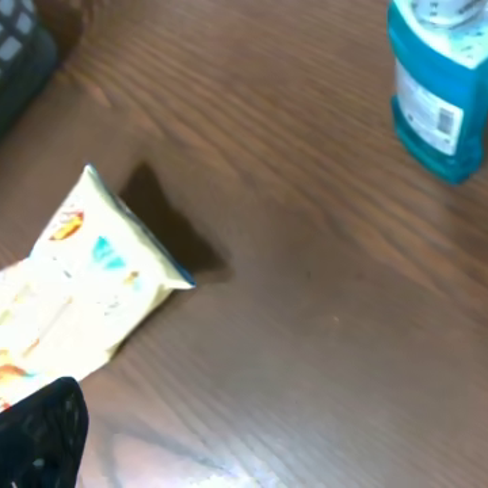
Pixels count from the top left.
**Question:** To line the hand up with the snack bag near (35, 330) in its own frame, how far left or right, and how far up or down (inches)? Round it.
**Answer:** 8 in to the left, 5 in down

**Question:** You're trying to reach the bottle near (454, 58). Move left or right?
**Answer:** right

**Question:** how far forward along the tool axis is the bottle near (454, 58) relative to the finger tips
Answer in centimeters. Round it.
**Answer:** 14 cm

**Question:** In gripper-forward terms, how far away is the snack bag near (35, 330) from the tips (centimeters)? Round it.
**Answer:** 19 cm

